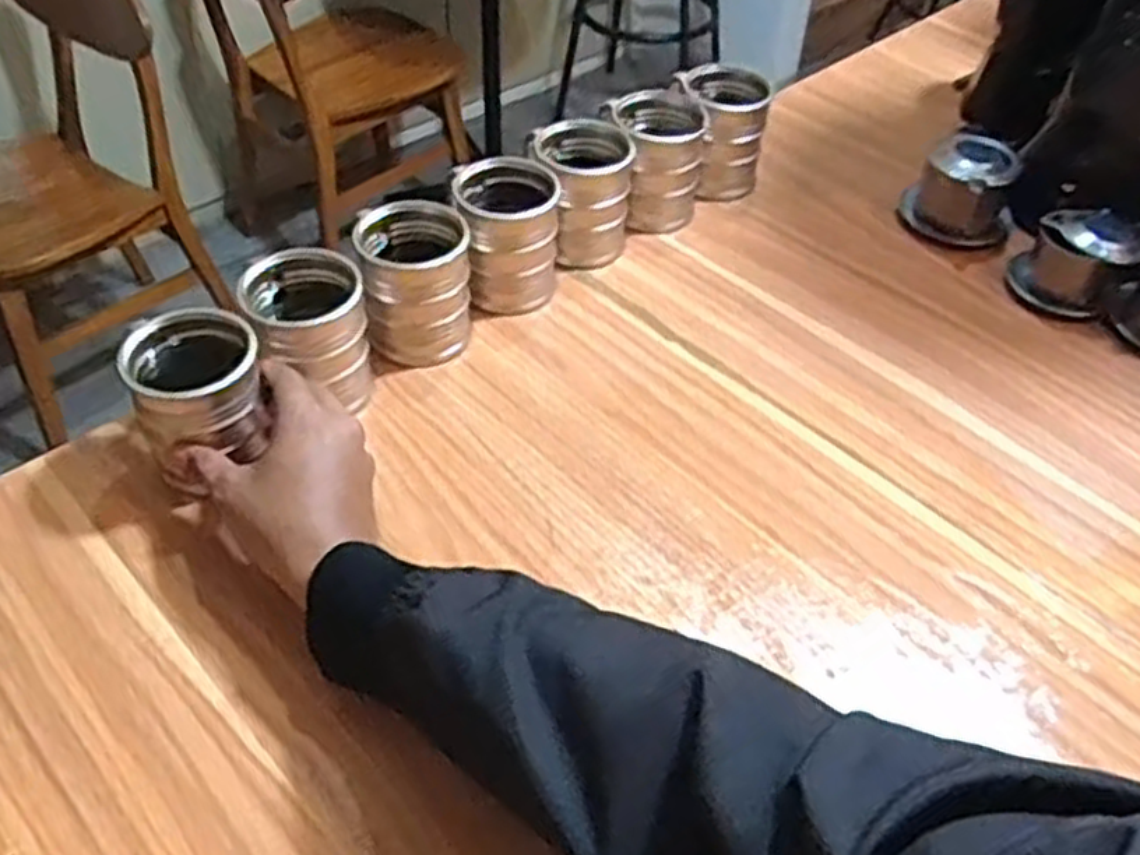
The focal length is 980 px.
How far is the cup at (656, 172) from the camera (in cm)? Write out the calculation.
Opposite edges: (656, 87), (655, 234)
Physical size: about 11.8 cm
Size in pixels = sqrt((656 - 655)^2 + (234 - 87)^2) = 147 px
Distance = focal length * physical size / size in pixels = 980 * 11.8 / 147 = 78.7 cm
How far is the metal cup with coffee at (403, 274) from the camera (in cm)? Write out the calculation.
Opposite edges: (412, 200), (412, 368)
Physical size: about 11.5 cm
Size in pixels = 368 - 200 = 168 px
Distance = focal length * physical size / size in pixels = 980 * 11.5 / 168 = 67.1 cm
